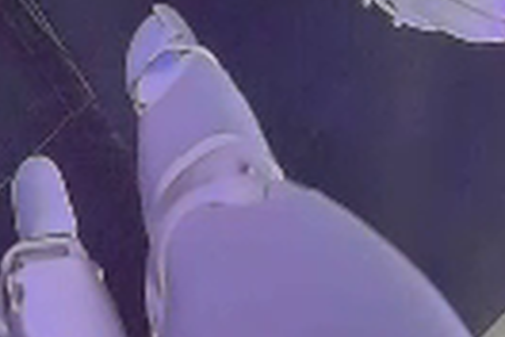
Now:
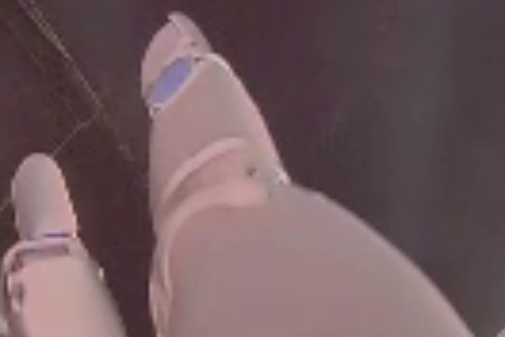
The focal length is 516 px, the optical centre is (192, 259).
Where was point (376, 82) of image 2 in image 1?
[369, 75]
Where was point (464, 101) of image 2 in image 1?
[457, 96]
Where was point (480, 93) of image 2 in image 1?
[472, 89]
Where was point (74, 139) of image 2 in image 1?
[66, 129]
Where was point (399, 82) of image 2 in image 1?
[392, 76]
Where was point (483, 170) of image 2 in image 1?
[475, 165]
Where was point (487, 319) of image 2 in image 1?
[479, 316]
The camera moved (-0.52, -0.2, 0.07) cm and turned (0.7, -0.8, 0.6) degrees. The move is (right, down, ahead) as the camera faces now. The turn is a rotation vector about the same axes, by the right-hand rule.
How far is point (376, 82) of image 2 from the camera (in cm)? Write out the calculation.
Same point in image 1: (369, 75)
Lens distortion: too large to triangulate
Estimated depth ≈ 101.2 cm
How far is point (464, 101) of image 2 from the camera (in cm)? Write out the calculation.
Same point in image 1: (457, 96)
Lens distortion: too large to triangulate
Estimated depth ≈ 100.2 cm
